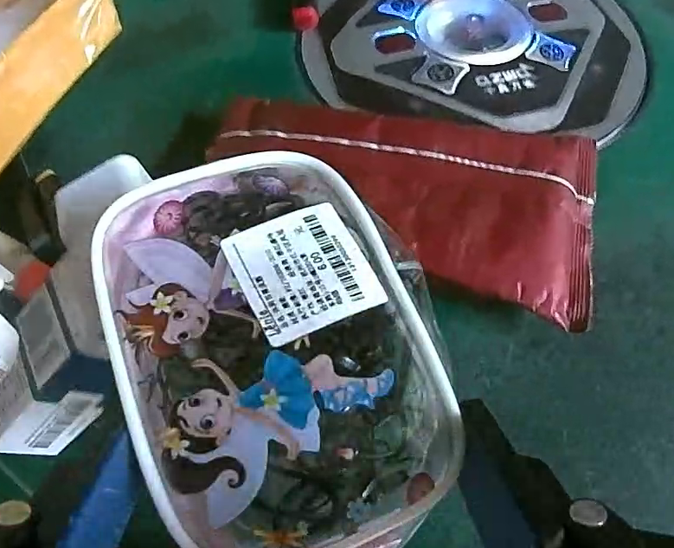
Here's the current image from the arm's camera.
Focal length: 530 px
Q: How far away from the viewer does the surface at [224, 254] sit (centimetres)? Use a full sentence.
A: Seen from the camera, the surface at [224, 254] lies at a depth of 12.1 centimetres.
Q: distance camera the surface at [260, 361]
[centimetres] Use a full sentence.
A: The distance from the camera to the surface at [260, 361] is 10.9 centimetres.
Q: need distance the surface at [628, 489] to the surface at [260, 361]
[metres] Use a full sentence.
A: Measured point to point, the surface at [628, 489] and the surface at [260, 361] are 0.139 metres apart.
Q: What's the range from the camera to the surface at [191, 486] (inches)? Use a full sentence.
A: Measured from the camera, the surface at [191, 486] is 3.8 inches away.
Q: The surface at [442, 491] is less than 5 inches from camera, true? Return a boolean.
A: true
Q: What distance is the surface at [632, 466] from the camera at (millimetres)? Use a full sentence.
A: Along the camera's viewing axis, the surface at [632, 466] is 158 millimetres out.
